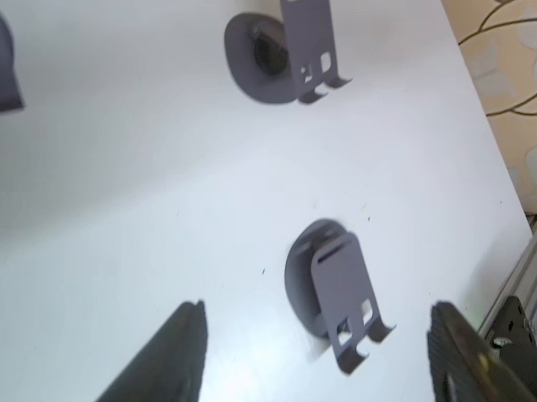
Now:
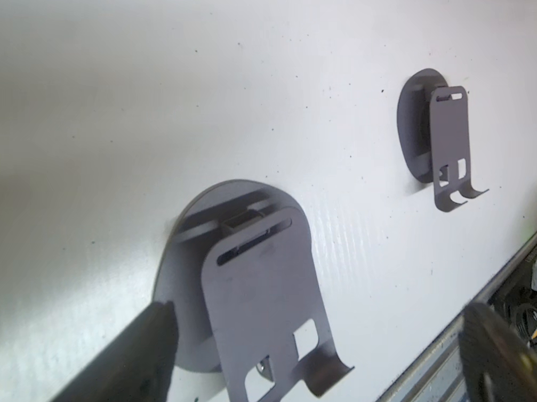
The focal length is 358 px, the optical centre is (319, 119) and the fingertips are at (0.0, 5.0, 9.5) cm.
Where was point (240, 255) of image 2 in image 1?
out of view
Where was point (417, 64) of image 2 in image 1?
[302, 223]
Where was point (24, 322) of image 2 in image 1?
out of view
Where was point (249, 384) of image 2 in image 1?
out of view
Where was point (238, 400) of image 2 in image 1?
out of view
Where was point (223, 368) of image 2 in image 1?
out of view
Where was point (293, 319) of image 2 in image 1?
out of view
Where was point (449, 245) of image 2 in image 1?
[371, 396]
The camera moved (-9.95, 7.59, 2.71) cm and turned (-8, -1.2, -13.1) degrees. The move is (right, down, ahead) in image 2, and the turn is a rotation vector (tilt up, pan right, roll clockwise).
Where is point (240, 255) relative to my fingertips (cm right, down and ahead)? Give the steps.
Match in image 1: out of view, so can't triangulate
Depth by eye: about 15.8 cm
Right of the camera: about -3.5 cm
Down from the camera: about 5.6 cm
From the fingertips = (right, down, depth) - fingertips = (-3.5, 5.6, 15.8) - (0.0, 5.0, 9.5) = (-3.5, 0.6, 6.3) cm
Between the fingers? no
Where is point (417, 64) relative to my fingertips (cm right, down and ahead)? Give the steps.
Match in image 1: (302, 223)
Lens distortion: small
Corrected for the turn = (302, 223) rotated by (8, 1.2, 13.1) degrees = (293, 165)
Disparity in x = 293 - 417 = -124 px
Pixels from centre = 293 - 319 = -26 px
Depth = (focal length * move right - pixels from centre * move ahead) / disparity = (358 * (-9.95) - (-26) * 2.71) / (-124) = (-3562.1 - (-70.46)) / (-124) = -3491.64 / (-124) = 28.2 cm
Right of the camera: about 7.7 cm
Down from the camera: about -4.0 cm
From the fingertips = (right, down, depth) - fingertips = (7.7, -4.0, 28.2) - (0.0, 5.0, 9.5) = (7.7, -9.0, 18.7) cm
Between the fingers? no
